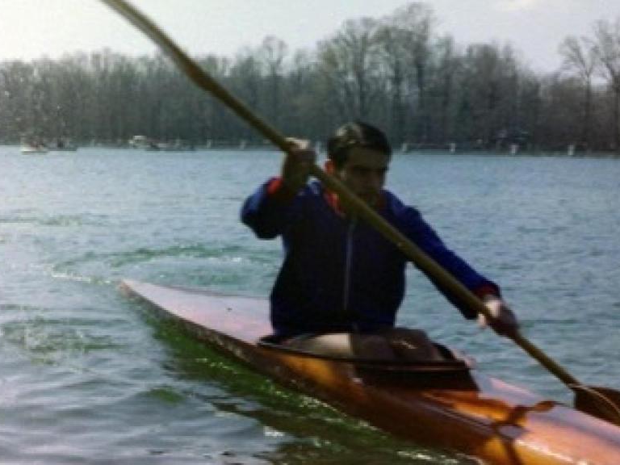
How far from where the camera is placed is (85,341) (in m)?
8.24

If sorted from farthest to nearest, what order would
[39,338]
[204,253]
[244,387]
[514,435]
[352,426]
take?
[204,253] → [39,338] → [244,387] → [352,426] → [514,435]

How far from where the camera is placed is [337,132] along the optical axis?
5.44 meters

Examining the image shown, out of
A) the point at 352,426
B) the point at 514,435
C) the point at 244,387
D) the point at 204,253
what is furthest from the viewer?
the point at 204,253

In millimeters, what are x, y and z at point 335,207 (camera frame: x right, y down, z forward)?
(149, -149, 5662)

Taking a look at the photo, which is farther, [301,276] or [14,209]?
[14,209]

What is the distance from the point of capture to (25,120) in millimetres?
79212

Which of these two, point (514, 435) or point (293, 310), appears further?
point (293, 310)

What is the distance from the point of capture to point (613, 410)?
209 inches

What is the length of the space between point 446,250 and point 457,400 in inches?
37.3

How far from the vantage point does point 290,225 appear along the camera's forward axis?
5596 millimetres

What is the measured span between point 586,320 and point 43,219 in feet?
42.8

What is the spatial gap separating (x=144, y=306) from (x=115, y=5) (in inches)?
195

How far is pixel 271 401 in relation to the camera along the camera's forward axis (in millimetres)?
6140

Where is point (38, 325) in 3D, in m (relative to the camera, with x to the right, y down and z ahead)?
(-2.44, 0.84, 8.77)

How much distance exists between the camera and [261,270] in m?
13.9

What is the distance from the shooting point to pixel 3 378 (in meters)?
6.81

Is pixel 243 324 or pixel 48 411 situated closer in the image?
pixel 48 411

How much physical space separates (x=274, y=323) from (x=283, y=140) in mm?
1624

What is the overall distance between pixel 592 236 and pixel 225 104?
1778 cm

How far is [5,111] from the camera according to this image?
76864mm

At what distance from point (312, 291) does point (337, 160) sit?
85cm

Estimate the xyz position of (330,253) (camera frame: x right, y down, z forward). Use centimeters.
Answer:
(12, 13, 567)
